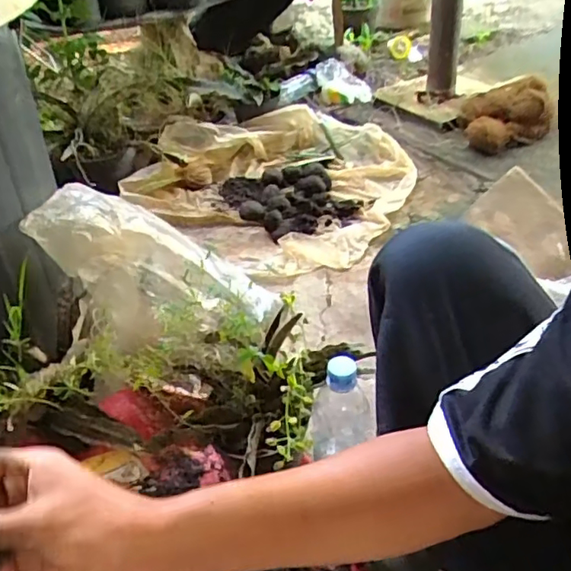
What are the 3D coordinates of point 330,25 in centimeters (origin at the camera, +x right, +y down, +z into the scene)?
(16.6, -96.9, 216.0)

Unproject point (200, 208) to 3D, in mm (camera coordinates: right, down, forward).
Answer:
(-203, -183, 1385)

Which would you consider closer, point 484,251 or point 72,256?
point 484,251

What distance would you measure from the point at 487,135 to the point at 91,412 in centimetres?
118.5

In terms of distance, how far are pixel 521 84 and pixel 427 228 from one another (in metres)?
1.29

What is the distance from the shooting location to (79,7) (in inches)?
56.79

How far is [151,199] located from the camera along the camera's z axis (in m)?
1.40

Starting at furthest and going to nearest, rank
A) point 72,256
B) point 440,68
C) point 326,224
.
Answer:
point 440,68, point 326,224, point 72,256

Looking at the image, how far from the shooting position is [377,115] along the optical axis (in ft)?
5.54

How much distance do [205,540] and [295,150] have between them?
4.529 feet

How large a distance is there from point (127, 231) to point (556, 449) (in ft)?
2.28

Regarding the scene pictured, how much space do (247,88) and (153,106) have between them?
0.27 meters

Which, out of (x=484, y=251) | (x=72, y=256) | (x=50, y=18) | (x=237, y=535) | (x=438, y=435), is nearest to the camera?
(x=237, y=535)

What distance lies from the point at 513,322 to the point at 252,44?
70.86 inches

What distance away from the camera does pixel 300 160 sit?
1539 mm

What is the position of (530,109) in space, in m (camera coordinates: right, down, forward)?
(0.631, -0.454, 1.494)

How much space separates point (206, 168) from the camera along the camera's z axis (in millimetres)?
1507

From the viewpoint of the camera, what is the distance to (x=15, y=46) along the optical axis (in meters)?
0.79

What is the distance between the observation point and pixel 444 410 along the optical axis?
41.7 cm

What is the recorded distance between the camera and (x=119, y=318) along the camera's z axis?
91.2 cm

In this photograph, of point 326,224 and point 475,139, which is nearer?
point 326,224

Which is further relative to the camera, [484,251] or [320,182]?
[320,182]

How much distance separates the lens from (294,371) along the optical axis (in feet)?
2.32
